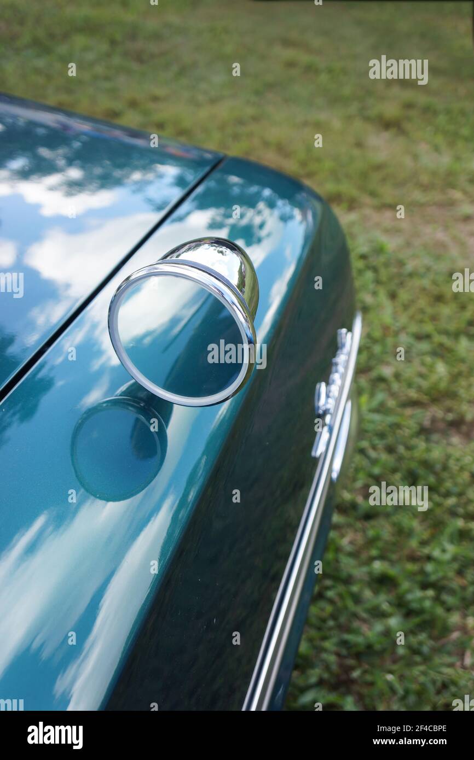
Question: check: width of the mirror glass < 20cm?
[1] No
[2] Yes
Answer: 2

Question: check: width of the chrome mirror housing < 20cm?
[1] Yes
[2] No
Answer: 1

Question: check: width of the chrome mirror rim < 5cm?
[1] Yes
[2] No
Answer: 2

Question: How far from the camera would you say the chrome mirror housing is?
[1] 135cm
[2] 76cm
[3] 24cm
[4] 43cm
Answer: 2

